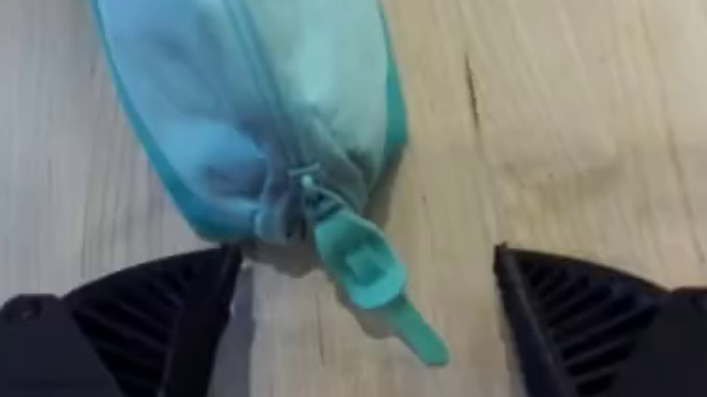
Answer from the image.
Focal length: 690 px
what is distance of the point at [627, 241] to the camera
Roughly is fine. about 0.22 m
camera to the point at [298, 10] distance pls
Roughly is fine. about 0.17 m
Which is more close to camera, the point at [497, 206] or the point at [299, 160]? the point at [299, 160]
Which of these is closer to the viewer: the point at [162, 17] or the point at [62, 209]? the point at [162, 17]
